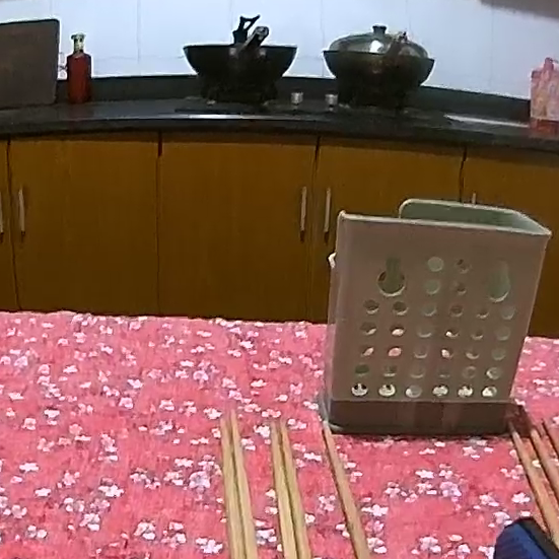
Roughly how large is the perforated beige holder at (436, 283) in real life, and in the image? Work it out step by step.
True size ≈ 15.7 cm
Opposite edges: (431, 434), (442, 201)
Size in the image = √((442 − 431)² + (434 − 201)²) = 233 px
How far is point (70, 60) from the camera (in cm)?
181.0
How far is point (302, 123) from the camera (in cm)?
142.7
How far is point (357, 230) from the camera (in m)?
0.35
